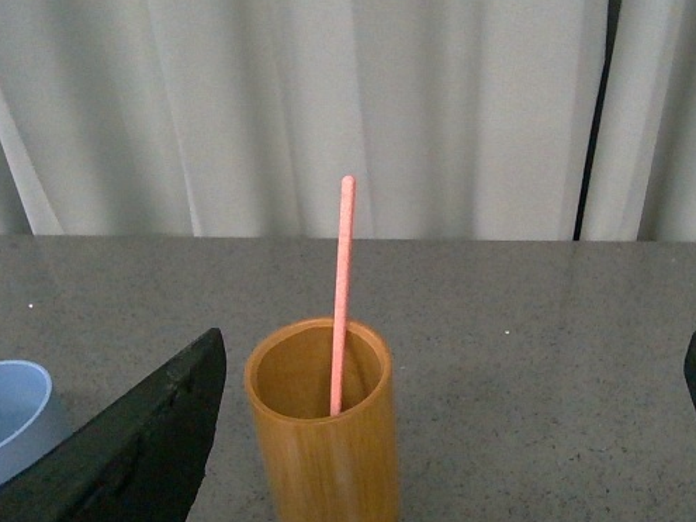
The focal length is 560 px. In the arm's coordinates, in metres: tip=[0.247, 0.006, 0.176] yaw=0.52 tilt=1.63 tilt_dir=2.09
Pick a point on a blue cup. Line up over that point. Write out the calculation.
Blue cup: pixel (6, 412)
Spot straight below the gripper: below the picture
Error right in the picture ≈ -0.263 m
Error up in the picture ≈ 0.178 m
Picture right, in the arm's axes = (cos(yaw), sin(yaw)) = (cos(0.52), sin(0.52)) = (0.868, 0.497)
Picture up, in the arm's axes = (-sin(yaw), cos(yaw)) = (-0.497, 0.868)
Move = error right × picture right + error up × picture up = -0.263 × (0.868, 0.497) + 0.178 × (-0.497, 0.868) = (-0.317, 0.024) m
Goal = tip + move = (0.247, 0.006) + (-0.317, 0.024) = (-0.070, 0.030) m
Length of the move = √((-0.317)² + 0.024²) = 0.318 m
Lined up already (within 0.02 m)? 0.318 ≥ 0.02, so no
